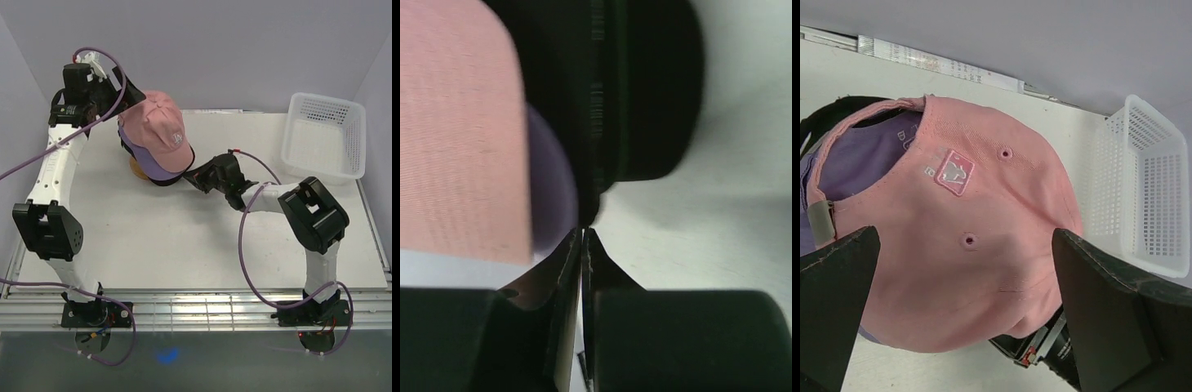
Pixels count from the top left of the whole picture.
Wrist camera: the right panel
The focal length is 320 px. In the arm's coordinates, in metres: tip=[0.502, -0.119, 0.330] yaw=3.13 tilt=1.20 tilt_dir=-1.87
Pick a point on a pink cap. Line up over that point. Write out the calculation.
Pink cap: at (965, 269)
Going straight down, the gripper lands at: (926, 241)
Gap right in the image ≈ 0.022 m
Gap up in the image ≈ -0.015 m
Image right, in the arm's axes = (cos(yaw), sin(yaw)) = (cos(3.13), sin(3.13)) = (-1.000, 0.012)
Image up, in the arm's axes = (-sin(yaw), cos(yaw)) = (-0.012, -1.000)
Move = gap right × image right + gap up × image up = 0.022 × (-1.000, 0.012) + (-0.015) × (-0.012, -1.000) = (-0.022, 0.015) m
New position = tip + move = (0.502, -0.119) + (-0.022, 0.015) = (0.480, -0.104) m
Distance to move = √((-0.022)² + 0.015²) = 0.027 m
Lined up before the move (within 0.02 m)? 0.027 ≥ 0.02, so no
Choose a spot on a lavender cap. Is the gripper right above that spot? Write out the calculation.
Lavender cap: at (854, 155)
Going straight down, the gripper lands at: (926, 241)
Gap right in the image ≈ -0.038 m
Gap up in the image ≈ 0.051 m
Image right, in the arm's axes = (cos(yaw), sin(yaw)) = (cos(3.13), sin(3.13)) = (-1.000, 0.012)
Image up, in the arm's axes = (-sin(yaw), cos(yaw)) = (-0.012, -1.000)
Move = gap right × image right + gap up × image up = -0.038 × (-1.000, 0.012) + 0.051 × (-0.012, -1.000) = (0.037, -0.051) m
New position = tip + move = (0.502, -0.119) + (0.037, -0.051) = (0.539, -0.170) m
Distance to move = √(0.037² + (-0.051)²) = 0.063 m
Lined up (within 0.02 m)? 0.063 ≥ 0.02, so no
